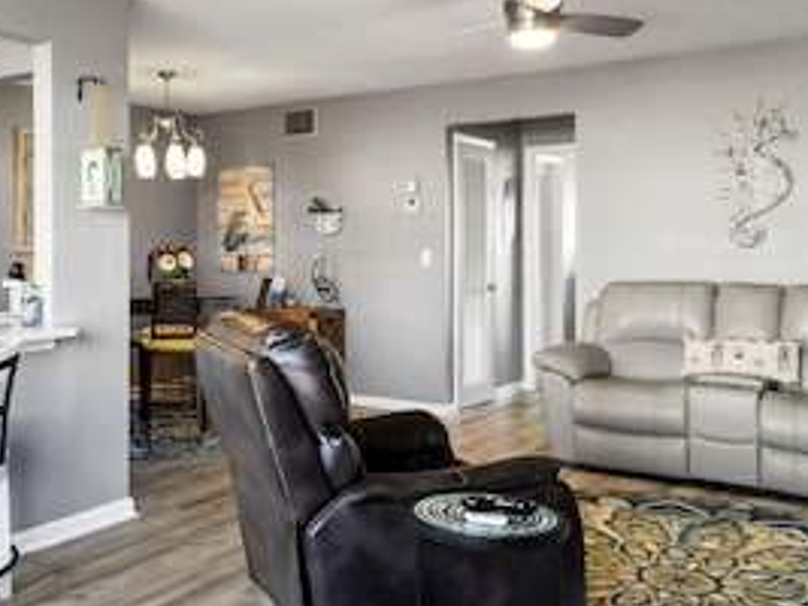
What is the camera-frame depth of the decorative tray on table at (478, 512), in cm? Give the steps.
Opposite edges: (414, 515), (560, 516)
Physical span across the line of sight ~ 37.5 cm
Span in pixels = sqrt((560 - 414)**2 + (516 - 515)**2) = 146 px
Focal length ~ 910 px
Distance = focal length * physical span / span in pixels = 910 * 37.5 / 146 = 233.7 cm
